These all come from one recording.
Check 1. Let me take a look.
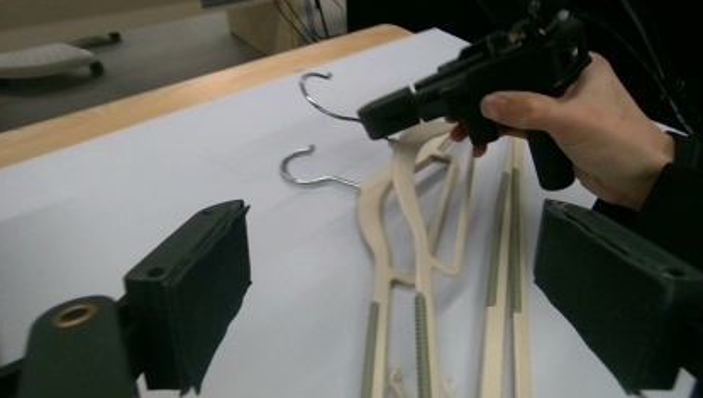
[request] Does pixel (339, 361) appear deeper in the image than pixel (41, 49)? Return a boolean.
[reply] False
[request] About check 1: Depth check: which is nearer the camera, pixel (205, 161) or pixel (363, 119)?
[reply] Pixel (363, 119)
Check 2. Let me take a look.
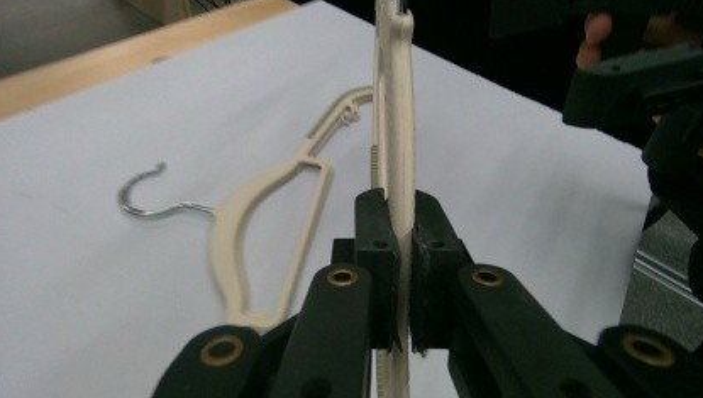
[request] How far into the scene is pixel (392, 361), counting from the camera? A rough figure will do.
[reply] 91 millimetres
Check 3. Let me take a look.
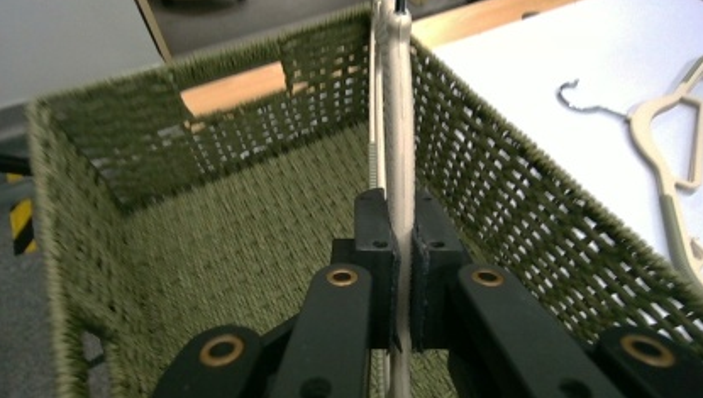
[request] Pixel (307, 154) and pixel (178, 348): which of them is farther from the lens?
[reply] Pixel (307, 154)
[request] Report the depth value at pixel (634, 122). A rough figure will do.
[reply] 398 millimetres
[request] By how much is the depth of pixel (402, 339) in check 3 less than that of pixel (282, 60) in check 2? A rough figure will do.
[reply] 344 millimetres
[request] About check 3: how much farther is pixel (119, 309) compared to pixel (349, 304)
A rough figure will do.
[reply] 156 millimetres
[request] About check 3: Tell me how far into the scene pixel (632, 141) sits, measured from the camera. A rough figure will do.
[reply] 391 millimetres
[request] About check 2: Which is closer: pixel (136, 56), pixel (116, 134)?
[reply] Pixel (116, 134)
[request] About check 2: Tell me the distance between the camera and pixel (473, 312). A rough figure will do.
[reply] 65 millimetres
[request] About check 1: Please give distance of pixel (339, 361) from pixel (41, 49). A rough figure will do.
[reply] 1907 millimetres
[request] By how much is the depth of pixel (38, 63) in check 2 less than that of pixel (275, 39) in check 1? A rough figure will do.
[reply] 385 millimetres
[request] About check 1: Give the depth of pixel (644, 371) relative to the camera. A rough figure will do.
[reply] 67 millimetres
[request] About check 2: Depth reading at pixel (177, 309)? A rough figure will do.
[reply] 237 millimetres
